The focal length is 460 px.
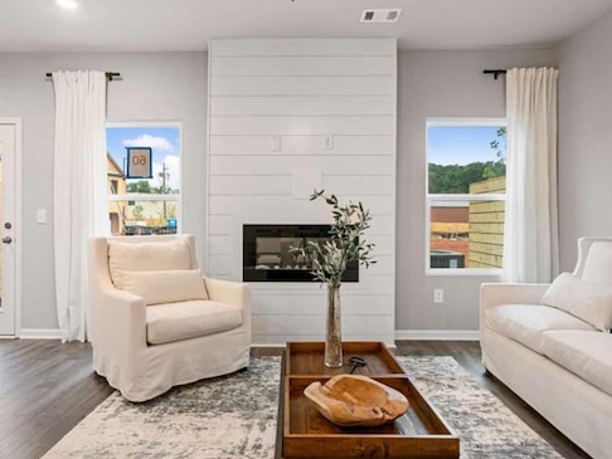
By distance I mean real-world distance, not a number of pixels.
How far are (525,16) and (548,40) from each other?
2.11ft

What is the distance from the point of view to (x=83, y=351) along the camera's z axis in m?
3.75

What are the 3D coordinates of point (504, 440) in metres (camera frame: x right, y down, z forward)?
(0.95, 1.01, 2.20)

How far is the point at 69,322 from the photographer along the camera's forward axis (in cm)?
408

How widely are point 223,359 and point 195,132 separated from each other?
215 cm

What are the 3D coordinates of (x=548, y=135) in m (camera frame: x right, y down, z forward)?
(2.16, -0.84, 4.09)

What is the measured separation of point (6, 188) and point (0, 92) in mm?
895

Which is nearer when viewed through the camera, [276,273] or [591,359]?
[591,359]

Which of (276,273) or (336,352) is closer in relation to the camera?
(336,352)

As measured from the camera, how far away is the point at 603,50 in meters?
3.48

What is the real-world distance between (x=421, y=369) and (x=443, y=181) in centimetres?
186

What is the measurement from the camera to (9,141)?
13.8 feet

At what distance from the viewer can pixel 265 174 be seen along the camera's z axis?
3968 millimetres

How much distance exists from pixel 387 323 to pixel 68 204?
3036mm

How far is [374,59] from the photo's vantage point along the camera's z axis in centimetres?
393

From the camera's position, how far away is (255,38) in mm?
3922

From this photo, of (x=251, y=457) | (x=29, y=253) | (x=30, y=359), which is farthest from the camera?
(x=29, y=253)

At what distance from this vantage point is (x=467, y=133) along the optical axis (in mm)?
4348

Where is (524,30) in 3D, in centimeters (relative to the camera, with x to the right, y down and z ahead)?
(181, -165, 379)

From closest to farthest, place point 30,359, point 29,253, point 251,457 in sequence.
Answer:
point 251,457, point 30,359, point 29,253

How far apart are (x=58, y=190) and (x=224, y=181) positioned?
1.54 m

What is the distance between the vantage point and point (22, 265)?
418cm

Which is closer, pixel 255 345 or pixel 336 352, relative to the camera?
pixel 336 352
